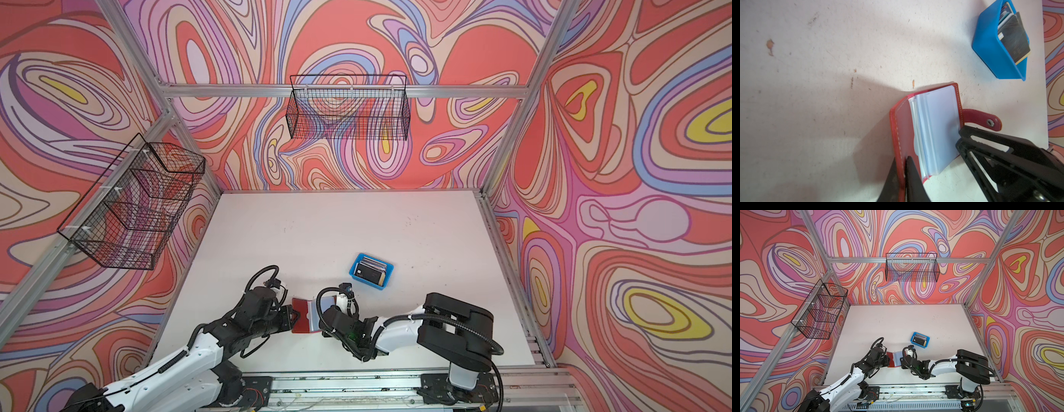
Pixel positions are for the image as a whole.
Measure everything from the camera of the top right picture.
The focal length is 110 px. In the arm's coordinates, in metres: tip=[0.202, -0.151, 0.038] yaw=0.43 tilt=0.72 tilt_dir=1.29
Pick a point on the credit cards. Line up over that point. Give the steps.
Credit cards: pixel (1013, 35)
Going straight down, the gripper lands at: (887, 152)
Error right in the image ≈ 0.198 m
Error up in the image ≈ 0.153 m
Image right, in the arm's axes = (cos(yaw), sin(yaw)) = (cos(0.43), sin(0.43)) = (0.909, 0.417)
Image up, in the arm's axes = (-sin(yaw), cos(yaw)) = (-0.417, 0.909)
Move = error right * image right + error up * image up = 0.198 * (0.909, 0.417) + 0.153 * (-0.417, 0.909) = (0.116, 0.222) m
Goal = tip + move = (0.202, -0.151) + (0.116, 0.222) = (0.318, 0.071) m
Length of the move = sqrt(0.116^2 + 0.222^2) = 0.250 m
Lined up to begin with (within 0.02 m)? 0.250 >= 0.02, so no
